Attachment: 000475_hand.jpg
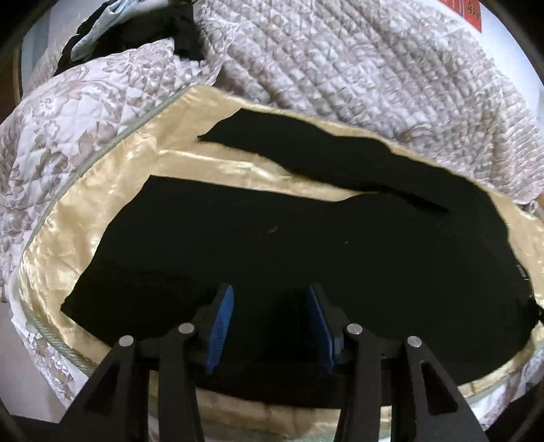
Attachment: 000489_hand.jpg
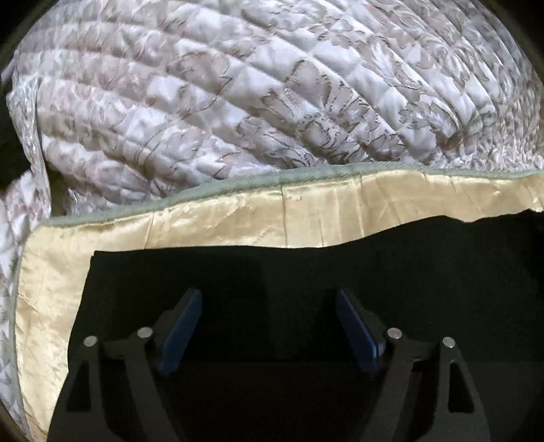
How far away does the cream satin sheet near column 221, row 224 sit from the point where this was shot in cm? 14.1
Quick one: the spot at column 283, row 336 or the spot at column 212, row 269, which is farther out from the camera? spot at column 212, row 269
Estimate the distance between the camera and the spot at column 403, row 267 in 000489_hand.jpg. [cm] 10.3
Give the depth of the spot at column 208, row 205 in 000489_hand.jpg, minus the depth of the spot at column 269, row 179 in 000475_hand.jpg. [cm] -6.8
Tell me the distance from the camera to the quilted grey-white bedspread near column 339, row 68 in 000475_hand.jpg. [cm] 33.6
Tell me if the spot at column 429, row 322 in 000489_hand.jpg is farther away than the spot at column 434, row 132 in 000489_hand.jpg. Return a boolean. false
